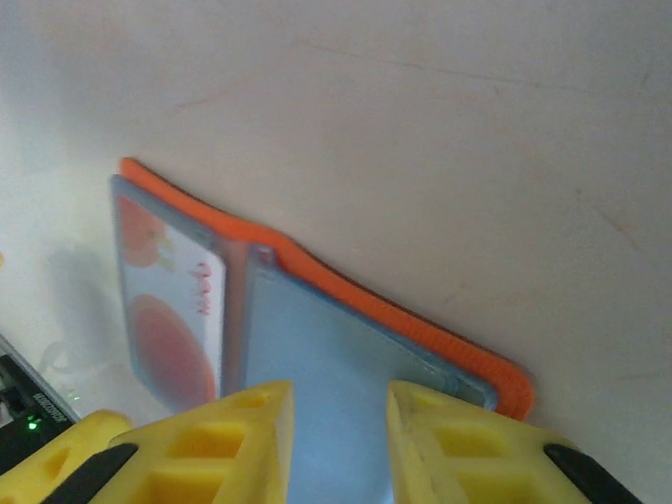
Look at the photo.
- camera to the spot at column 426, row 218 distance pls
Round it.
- That's 9 cm.
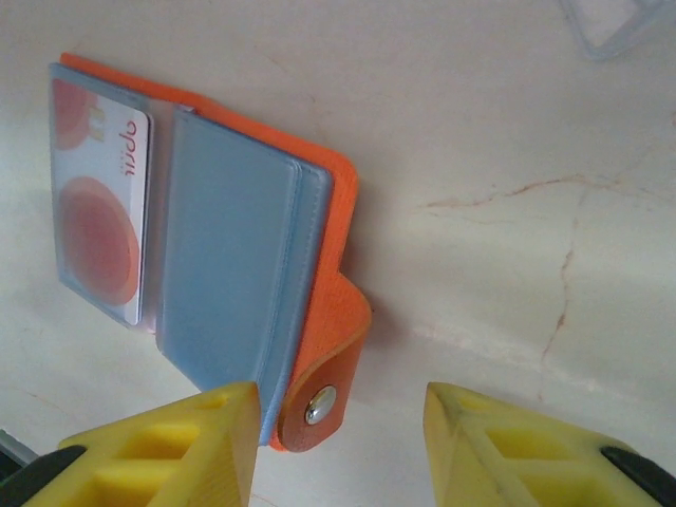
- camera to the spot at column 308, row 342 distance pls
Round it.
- That's 12 cm.
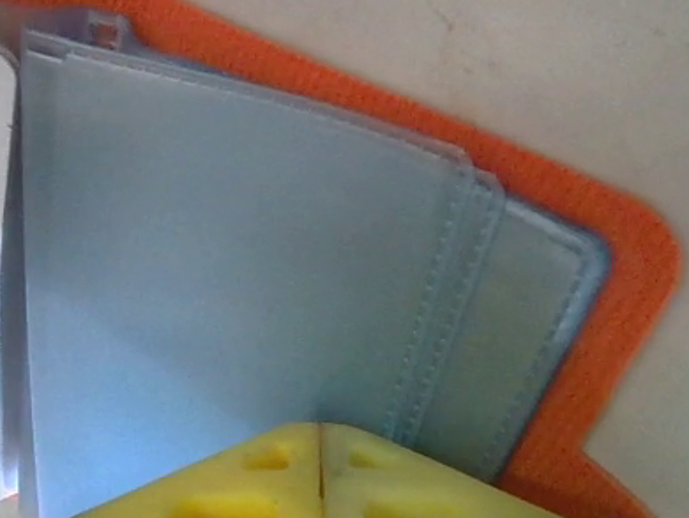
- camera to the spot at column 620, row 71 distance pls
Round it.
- That's 7 cm.
